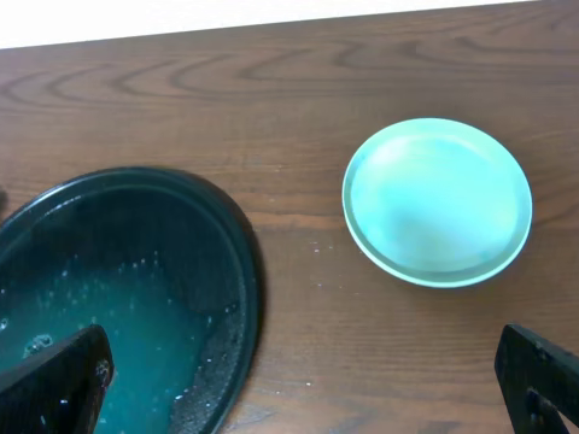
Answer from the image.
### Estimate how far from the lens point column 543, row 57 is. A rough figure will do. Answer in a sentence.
The camera is 0.48 m from point column 543, row 57.

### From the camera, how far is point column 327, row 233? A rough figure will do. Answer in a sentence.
Its depth is about 0.42 m.

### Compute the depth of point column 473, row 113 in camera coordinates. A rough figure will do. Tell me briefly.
0.46 m from the camera.

